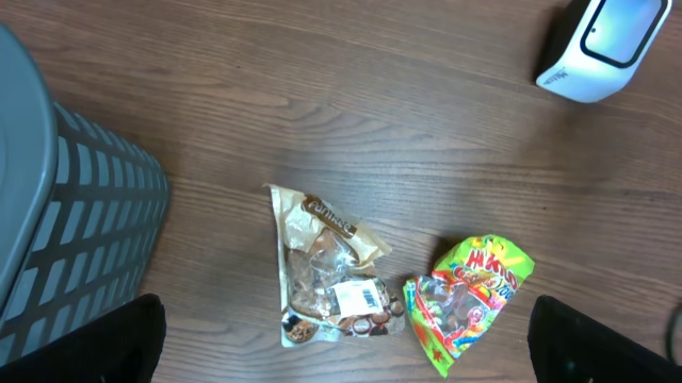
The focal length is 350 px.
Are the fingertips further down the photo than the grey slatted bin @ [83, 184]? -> yes
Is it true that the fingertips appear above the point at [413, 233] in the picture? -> no
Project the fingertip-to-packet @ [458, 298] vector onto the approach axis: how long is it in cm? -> 23.5
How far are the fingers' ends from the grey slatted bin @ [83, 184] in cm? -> 19.9
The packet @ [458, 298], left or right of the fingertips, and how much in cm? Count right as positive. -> +13.4
